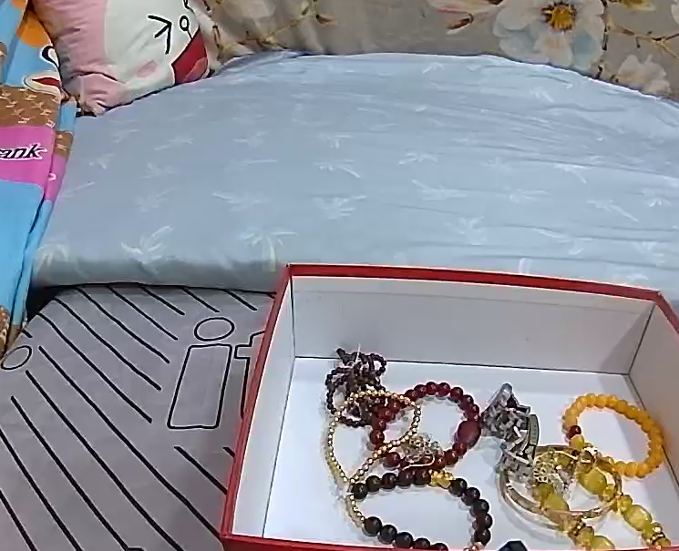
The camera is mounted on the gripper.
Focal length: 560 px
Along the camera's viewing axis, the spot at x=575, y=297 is 311mm out.
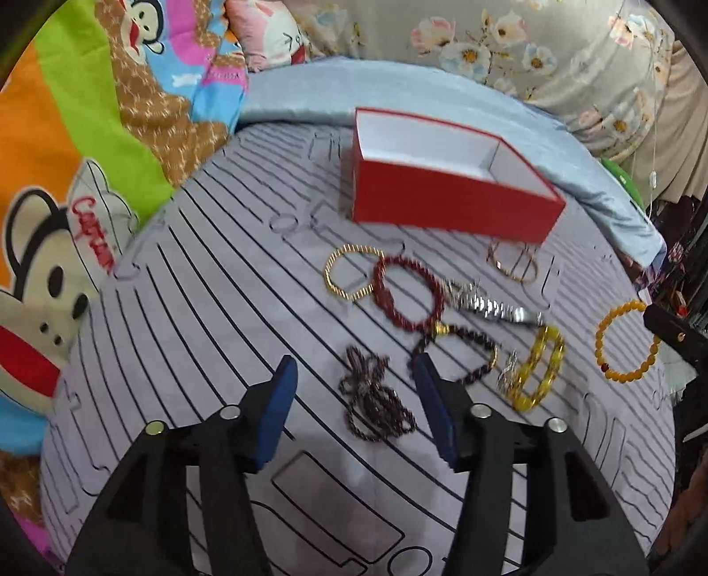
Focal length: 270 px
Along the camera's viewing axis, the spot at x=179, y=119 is 305mm out.
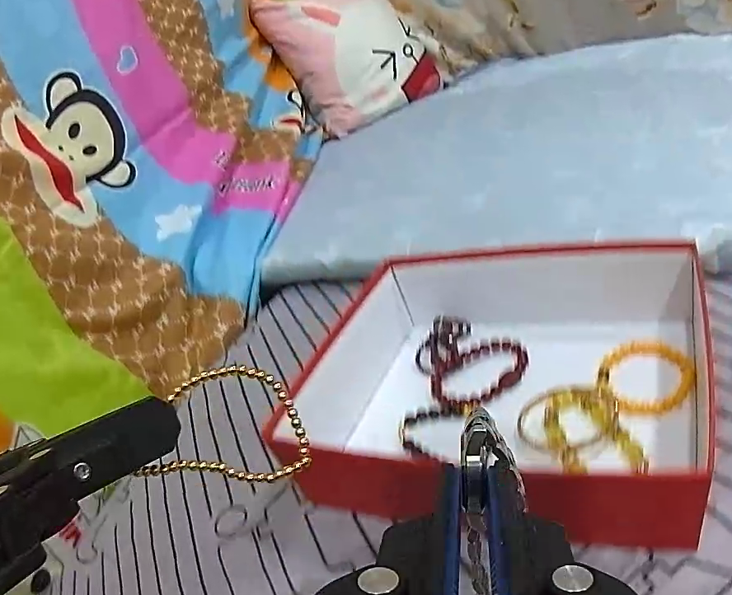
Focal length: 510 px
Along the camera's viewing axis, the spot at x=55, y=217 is 485mm out.
